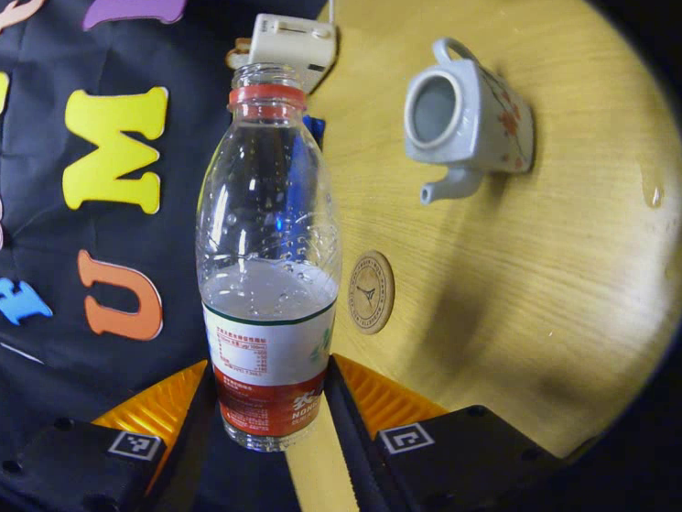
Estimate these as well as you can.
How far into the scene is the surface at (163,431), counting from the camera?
I'd say 6.8 cm.
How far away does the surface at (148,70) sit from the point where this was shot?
Depth: 43.5 cm.
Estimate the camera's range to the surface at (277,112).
Looks like 8.9 cm.
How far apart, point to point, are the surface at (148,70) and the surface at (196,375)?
Best guess: 73.4 cm.
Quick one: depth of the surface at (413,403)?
The surface at (413,403) sits about 10.1 cm away.
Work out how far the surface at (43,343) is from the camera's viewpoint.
57.2 cm from the camera.
